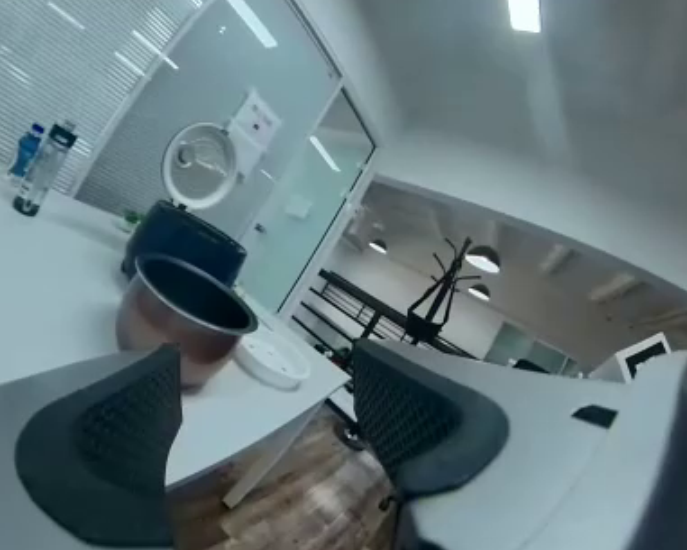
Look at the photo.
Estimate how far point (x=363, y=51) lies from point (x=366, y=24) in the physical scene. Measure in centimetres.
24.6 cm

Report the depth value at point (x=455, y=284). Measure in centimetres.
215.2 cm

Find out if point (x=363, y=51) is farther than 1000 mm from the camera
yes

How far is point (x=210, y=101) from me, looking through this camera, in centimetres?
114.5 cm

